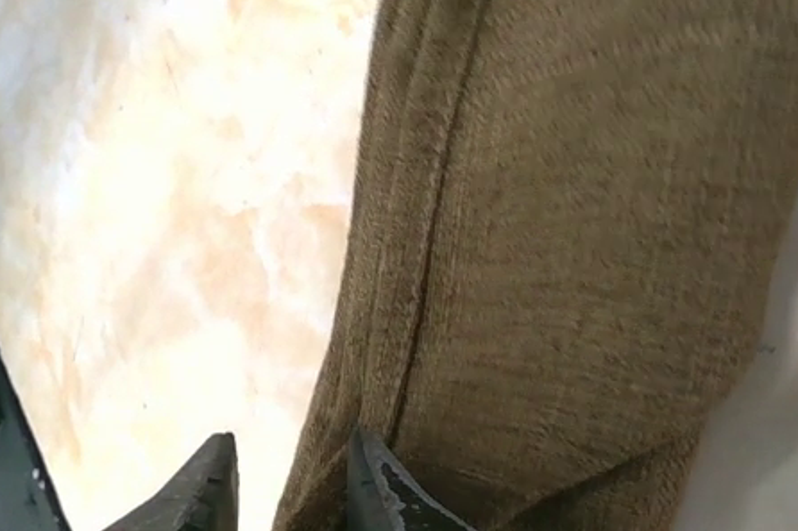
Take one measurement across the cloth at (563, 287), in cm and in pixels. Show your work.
Real size ≈ 7.6 cm
Edges: (350, 238), (758, 332)
Size in the image = √((758 - 350)² + (332 - 238)²) = 419 px
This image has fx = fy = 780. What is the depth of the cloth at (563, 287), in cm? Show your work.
Depth = focal length · real size / size in the image = 780 · 7.6 / 419 = 14.1 cm
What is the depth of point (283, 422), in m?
0.209
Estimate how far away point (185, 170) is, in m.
0.235
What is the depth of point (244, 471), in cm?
22.3
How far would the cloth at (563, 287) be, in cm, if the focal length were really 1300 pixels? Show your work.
Depth = focal length · real size / size in the image = 1300 · 7.6 / 419 = 23.6 cm
